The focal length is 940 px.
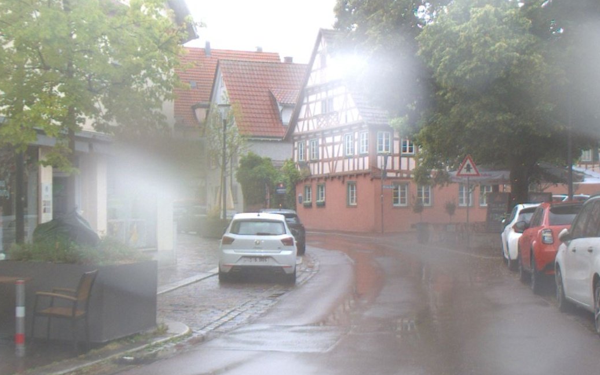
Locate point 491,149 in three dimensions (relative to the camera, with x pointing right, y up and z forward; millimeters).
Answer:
(6867, 1304, 33725)

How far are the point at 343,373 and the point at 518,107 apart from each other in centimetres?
1891

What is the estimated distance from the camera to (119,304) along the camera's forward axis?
1076cm

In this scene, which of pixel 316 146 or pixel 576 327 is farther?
pixel 316 146

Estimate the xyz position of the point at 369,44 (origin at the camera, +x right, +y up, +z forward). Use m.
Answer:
(2.10, 4.16, 28.62)

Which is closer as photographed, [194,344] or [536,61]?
[194,344]

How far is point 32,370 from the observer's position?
31.5 feet

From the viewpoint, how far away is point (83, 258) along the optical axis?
10137 mm

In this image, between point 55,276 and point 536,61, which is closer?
point 55,276

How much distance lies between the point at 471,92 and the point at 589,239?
14.5m

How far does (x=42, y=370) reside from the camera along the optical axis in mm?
9359

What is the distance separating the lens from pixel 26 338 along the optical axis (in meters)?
9.79

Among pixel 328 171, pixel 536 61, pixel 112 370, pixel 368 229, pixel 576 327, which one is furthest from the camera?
pixel 328 171

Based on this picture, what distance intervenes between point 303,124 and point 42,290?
45737mm

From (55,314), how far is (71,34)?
3449mm

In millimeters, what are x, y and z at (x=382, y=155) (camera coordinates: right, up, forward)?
(4328, 1588, 49143)

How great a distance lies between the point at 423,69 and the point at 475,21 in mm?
5805

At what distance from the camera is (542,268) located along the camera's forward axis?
1585cm

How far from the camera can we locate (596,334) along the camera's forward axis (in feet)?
35.6

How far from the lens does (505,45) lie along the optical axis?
23408 millimetres

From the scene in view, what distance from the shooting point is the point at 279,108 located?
216 feet

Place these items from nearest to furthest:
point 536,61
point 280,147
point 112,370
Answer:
point 112,370 → point 536,61 → point 280,147

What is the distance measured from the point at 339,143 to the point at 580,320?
131ft
